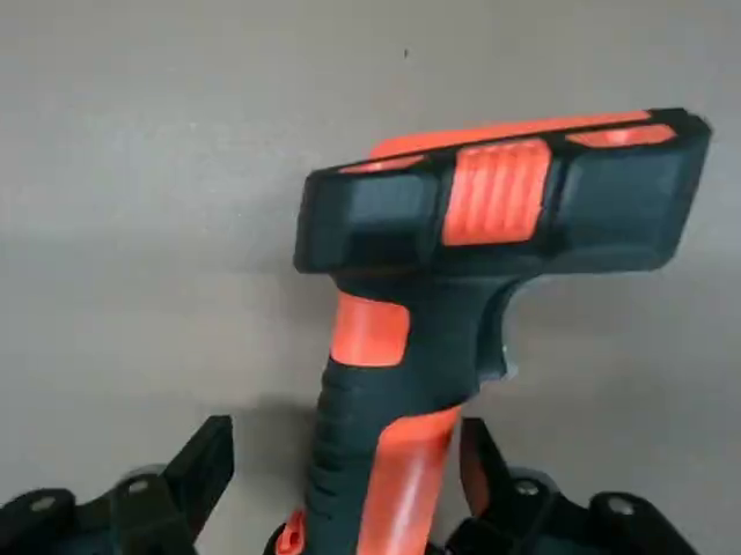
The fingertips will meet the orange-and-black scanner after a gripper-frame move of 2 centimeters right, 7 centimeters up and 4 centimeters back.
